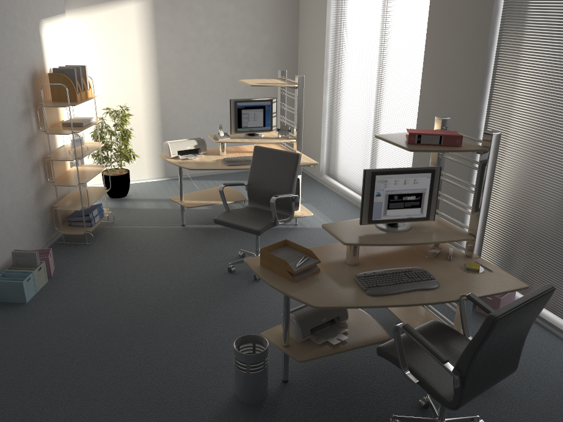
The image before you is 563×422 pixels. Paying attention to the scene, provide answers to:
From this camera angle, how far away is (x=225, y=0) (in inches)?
273

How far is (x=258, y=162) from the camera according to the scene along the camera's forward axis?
4937 millimetres

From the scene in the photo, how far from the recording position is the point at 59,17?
5443mm

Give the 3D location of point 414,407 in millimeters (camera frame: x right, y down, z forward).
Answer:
(807, 1193, 3277)

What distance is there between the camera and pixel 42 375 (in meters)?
3.50

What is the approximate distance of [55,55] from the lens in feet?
17.7

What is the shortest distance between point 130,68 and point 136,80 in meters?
0.16

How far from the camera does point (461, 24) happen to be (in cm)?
457

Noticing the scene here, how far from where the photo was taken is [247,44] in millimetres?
7226

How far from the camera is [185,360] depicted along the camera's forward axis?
3675 mm

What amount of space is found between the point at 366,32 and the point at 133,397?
4728 mm

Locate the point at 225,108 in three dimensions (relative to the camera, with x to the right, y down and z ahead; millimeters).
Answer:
(-770, -1394, 7401)

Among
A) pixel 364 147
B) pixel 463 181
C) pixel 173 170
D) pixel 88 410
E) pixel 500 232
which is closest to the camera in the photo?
pixel 88 410

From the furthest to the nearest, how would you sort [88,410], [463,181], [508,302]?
1. [508,302]
2. [463,181]
3. [88,410]

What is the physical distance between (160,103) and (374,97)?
2795mm

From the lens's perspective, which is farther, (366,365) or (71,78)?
(71,78)

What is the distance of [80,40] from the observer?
6.43 metres

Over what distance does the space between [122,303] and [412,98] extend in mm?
3358

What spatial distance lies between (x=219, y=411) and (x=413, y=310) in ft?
5.47

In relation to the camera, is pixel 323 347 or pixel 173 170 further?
pixel 173 170

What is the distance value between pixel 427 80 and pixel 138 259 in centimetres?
319

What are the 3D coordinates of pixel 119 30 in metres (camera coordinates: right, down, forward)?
(-1.95, -2.18, 6.56)

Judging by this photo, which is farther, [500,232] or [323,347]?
[500,232]
